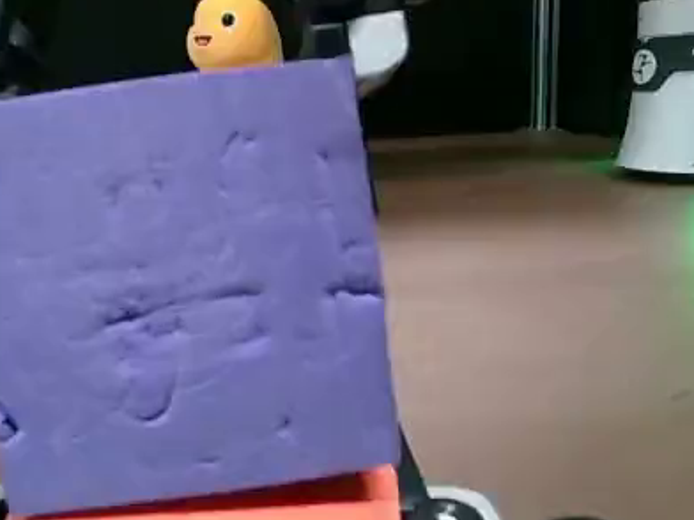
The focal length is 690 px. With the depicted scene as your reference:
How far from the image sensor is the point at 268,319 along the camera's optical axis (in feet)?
0.305

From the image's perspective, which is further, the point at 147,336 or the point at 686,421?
the point at 686,421

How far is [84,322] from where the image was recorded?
0.090 metres

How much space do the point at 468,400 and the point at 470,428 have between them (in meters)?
0.022

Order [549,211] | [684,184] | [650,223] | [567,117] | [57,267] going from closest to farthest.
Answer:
1. [57,267]
2. [650,223]
3. [549,211]
4. [684,184]
5. [567,117]

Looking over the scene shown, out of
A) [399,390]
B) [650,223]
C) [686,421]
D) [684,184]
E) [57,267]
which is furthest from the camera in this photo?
[684,184]

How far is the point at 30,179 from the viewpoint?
0.087 meters

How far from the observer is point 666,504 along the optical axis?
211 millimetres

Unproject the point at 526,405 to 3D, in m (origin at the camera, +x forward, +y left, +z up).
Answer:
(0.271, -0.067, -0.055)

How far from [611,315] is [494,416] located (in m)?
0.134

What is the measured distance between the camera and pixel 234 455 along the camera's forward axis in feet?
0.312

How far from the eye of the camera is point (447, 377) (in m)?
0.295

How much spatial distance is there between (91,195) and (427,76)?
1.342 m

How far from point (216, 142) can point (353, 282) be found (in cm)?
2.6

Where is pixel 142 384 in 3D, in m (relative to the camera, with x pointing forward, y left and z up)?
(0.092, 0.028, -0.017)

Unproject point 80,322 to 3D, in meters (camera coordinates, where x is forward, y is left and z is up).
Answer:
(0.090, 0.036, -0.008)

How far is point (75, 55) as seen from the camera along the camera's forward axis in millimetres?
1235

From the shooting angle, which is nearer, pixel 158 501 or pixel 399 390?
pixel 158 501

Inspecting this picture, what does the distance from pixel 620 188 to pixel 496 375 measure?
1.602 feet

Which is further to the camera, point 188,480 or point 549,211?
point 549,211

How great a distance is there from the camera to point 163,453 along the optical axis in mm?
94

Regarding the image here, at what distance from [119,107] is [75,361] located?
35 mm

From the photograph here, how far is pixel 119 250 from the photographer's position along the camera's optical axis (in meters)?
0.089
